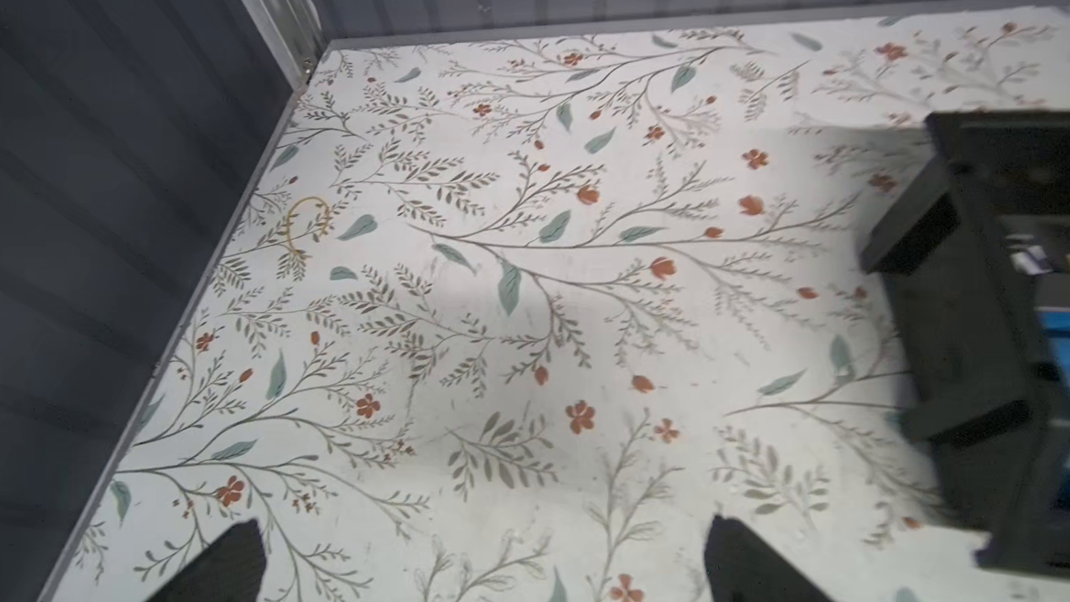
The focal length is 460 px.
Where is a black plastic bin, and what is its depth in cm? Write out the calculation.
Position in the image: (976, 314)
Edges: (999, 112), (999, 567)
Size in the image = 567 - 112 = 455 px
Physical size ≈ 18.0 cm
Distance from the camera = focal length * physical size / size in the image = 460 * 18.0 / 455 = 18.2 cm
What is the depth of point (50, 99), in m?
0.290
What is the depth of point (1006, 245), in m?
0.177
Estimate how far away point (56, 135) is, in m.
0.294
